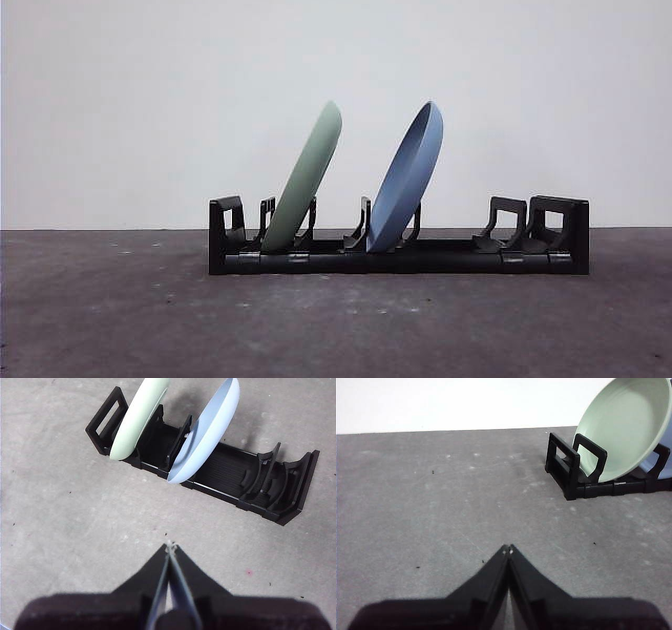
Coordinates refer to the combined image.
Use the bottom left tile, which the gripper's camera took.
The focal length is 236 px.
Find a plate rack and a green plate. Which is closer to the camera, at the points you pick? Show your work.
Plate rack: pixel (226, 477), depth ≈ 46.7 cm
Green plate: pixel (138, 417), depth ≈ 35.2 cm
Depths: 35.2 < 46.7
Closer to the camera: green plate
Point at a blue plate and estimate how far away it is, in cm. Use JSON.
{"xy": [208, 430], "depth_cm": 30.5}
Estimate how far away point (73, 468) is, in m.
0.503
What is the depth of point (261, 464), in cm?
44.9
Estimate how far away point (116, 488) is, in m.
0.481
